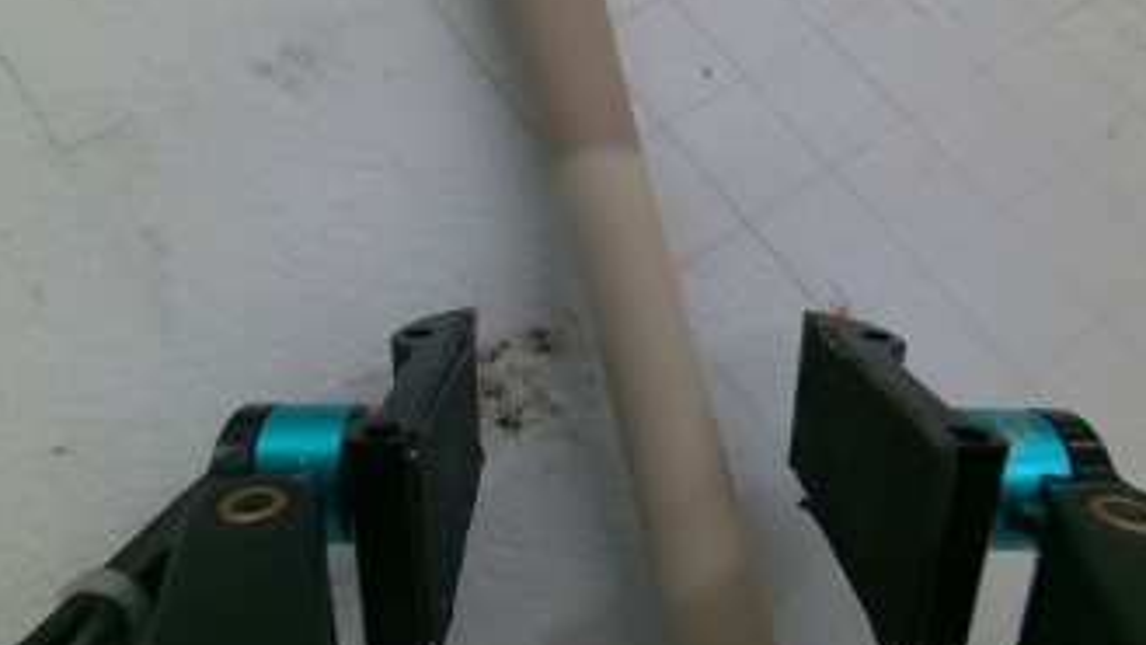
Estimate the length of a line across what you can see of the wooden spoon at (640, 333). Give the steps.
Actual size: about 1.4 cm
Edges: (596, 345), (687, 322)
Apparent size = sqrt((687 - 596)^2 + (345 - 322)^2) = 94 px
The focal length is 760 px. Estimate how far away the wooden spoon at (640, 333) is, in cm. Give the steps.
Depth = focal length * actual size / apparent size = 760 * 1.4 / 94 = 11.3 cm
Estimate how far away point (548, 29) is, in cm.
13.4
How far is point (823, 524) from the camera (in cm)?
8.8
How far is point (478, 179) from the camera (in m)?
0.131
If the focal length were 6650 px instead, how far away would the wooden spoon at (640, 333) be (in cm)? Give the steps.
Depth = focal length * actual size / apparent size = 6650 * 1.4 / 94 = 99.0 cm
